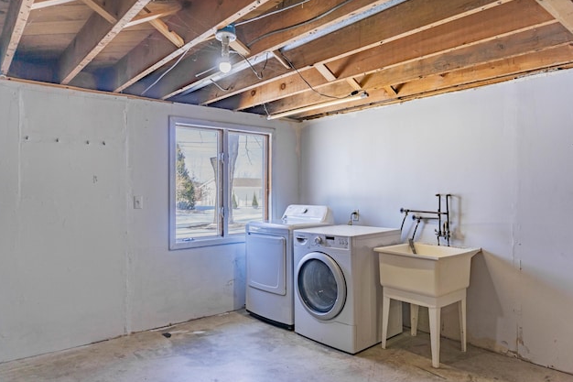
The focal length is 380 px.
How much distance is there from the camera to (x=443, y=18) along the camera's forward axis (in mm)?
1898

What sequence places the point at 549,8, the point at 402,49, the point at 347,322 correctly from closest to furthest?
the point at 549,8, the point at 402,49, the point at 347,322

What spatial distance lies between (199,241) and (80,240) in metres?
1.05

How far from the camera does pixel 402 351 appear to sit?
3078 mm

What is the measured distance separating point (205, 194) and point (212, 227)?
355 millimetres

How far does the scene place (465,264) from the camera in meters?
2.98

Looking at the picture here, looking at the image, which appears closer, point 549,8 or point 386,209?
point 549,8

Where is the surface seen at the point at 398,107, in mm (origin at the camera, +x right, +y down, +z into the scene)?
(1077, -800, 3689)

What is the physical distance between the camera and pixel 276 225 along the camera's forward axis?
367 cm

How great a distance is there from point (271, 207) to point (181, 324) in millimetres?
1564

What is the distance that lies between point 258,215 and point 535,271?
2699mm

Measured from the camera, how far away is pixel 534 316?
9.26 feet

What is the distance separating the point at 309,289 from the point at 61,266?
2.03 metres

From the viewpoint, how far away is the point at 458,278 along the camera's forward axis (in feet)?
9.58

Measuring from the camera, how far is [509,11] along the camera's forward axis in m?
2.02

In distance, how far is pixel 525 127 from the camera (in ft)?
9.46

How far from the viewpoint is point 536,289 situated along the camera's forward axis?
2809mm

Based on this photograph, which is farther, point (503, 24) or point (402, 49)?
point (402, 49)

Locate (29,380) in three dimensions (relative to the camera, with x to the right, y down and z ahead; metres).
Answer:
(-1.71, 1.27, 2.58)

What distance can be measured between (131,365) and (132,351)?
0.85 ft

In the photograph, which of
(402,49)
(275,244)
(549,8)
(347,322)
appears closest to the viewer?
(549,8)

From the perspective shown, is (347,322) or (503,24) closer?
(503,24)

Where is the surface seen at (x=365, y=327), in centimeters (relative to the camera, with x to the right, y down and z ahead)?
(64, 110, 309)
